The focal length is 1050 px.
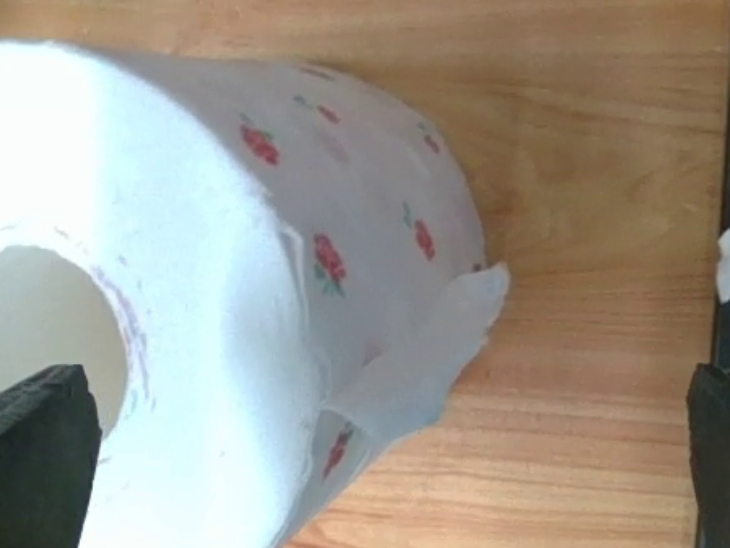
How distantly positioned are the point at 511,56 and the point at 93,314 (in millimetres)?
131

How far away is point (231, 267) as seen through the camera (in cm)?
16.5

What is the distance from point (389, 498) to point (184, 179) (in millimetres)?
153

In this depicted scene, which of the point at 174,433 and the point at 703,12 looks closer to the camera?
the point at 174,433

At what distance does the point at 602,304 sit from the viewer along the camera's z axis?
0.863ft

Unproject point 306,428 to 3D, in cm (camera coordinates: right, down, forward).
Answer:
(-0.9, 2.5, 16.8)

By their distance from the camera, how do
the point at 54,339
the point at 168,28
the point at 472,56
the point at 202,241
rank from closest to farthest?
the point at 202,241, the point at 54,339, the point at 472,56, the point at 168,28

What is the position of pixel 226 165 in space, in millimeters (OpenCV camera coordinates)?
(-22, -17, 165)

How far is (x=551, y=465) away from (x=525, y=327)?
0.037 metres

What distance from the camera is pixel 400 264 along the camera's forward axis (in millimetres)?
207

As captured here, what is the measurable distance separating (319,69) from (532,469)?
0.118m

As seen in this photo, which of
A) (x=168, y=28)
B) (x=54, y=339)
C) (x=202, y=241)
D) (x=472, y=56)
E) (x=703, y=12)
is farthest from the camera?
(x=168, y=28)

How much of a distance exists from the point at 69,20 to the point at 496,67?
0.130 metres

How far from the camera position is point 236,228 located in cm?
16.5

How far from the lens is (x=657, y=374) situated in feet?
0.855

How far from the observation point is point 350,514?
0.298 meters

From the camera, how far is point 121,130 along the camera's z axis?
0.168 m

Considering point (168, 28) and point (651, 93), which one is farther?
point (168, 28)

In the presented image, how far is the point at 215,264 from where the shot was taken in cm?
16.6

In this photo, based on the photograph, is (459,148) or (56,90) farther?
(459,148)

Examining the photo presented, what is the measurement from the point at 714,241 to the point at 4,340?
16.2cm

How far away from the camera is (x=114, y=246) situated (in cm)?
17.1

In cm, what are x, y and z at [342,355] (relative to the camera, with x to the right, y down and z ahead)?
(-0.4, 1.3, 17.5)
